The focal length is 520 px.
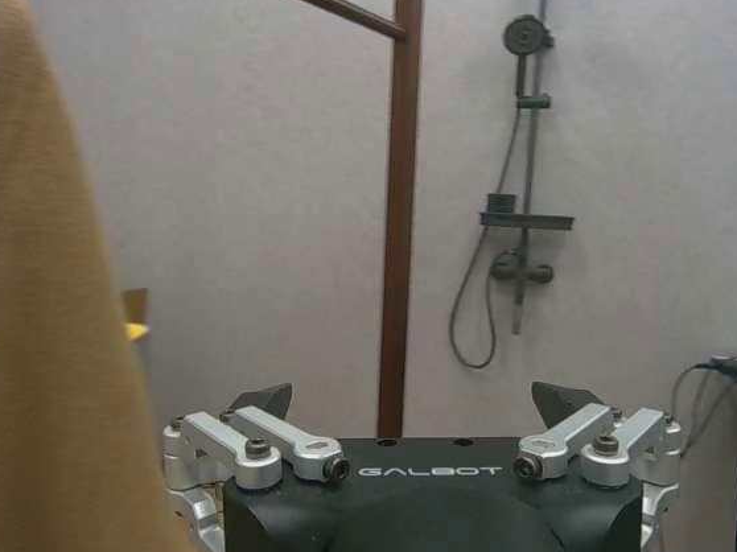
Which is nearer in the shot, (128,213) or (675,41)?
(675,41)

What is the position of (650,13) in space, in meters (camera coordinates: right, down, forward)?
(0.843, -0.785, 1.511)

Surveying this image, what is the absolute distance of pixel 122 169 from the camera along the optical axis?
213.5cm

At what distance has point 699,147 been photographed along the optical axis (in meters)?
1.503

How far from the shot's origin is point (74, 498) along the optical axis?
1.058 feet

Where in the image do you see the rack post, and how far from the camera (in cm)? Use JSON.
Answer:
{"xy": [398, 201], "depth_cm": 90.3}

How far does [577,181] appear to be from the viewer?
1613mm

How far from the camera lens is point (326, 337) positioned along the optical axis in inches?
75.37

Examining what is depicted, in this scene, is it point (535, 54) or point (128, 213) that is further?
point (128, 213)

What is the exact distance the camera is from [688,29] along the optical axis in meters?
1.485

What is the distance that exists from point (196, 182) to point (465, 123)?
3.435 feet

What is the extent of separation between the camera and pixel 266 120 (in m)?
1.917

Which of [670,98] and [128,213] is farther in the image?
[128,213]

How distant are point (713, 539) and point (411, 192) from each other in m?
1.540

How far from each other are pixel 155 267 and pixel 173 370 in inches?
16.65

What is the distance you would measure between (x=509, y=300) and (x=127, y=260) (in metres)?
1.532

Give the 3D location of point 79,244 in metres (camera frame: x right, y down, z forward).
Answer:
(-0.174, -0.019, 0.318)

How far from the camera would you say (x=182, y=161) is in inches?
80.21
